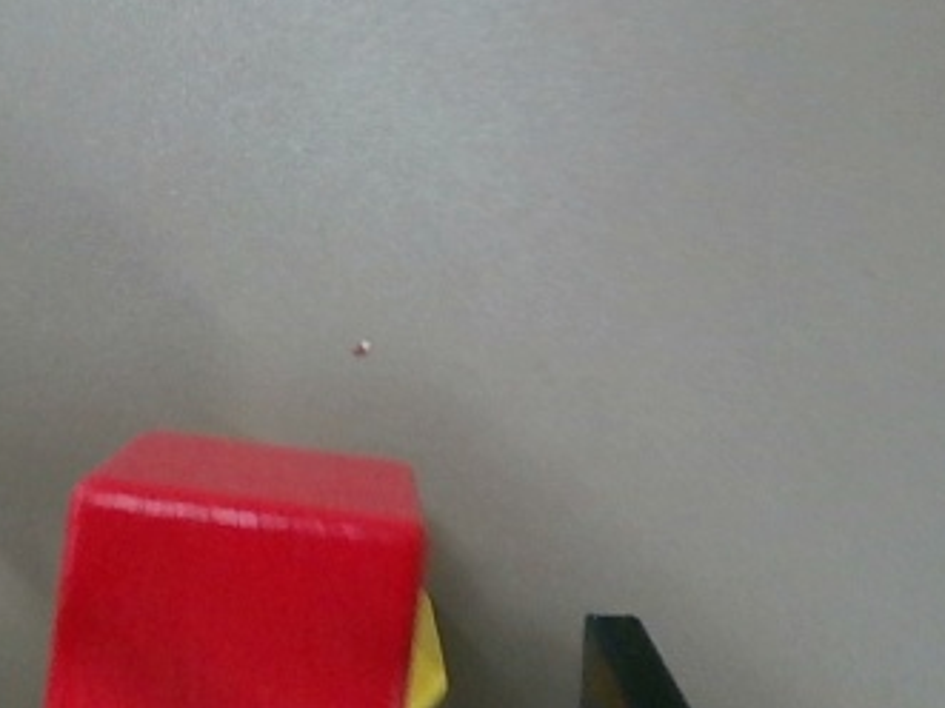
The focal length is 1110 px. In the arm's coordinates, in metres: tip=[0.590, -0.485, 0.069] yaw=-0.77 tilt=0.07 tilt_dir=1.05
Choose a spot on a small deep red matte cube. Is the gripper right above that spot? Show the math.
Small deep red matte cube: pixel (241, 578)
Going straight down, the gripper lands at: (259, 638)
Gap right in the picture ≈ -0.001 m
Gap up in the picture ≈ 0.013 m
Picture right, in the arm's axes = (cos(yaw), sin(yaw)) = (cos(-0.77), sin(-0.77)) = (0.718, -0.696)
Picture up, in the arm's axes = (-sin(yaw), cos(yaw)) = (0.696, 0.718)
Move = gap right × picture right + gap up × picture up = -0.001 × (0.718, -0.696) + 0.013 × (0.696, 0.718) = (0.008, 0.010) m
New position = tip + move = (0.590, -0.485) + (0.008, 0.010) = (0.598, -0.475) m
Distance to move = √(0.008² + 0.010²) = 0.013 m
Lined up (within 0.02 m)? 0.013 < 0.02, so yes
